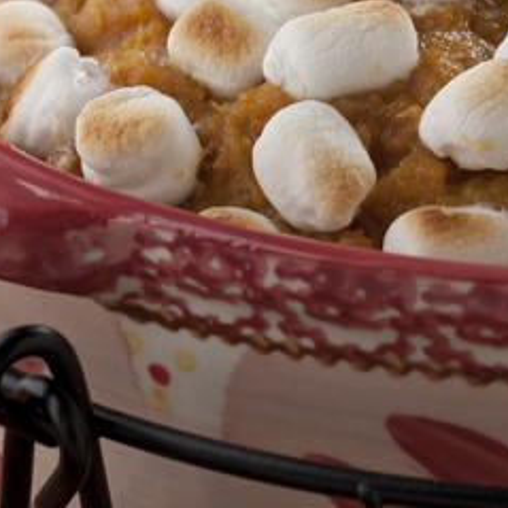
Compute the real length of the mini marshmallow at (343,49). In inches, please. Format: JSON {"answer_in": 0.6}
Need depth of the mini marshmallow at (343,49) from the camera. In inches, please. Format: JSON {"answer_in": 11.3}
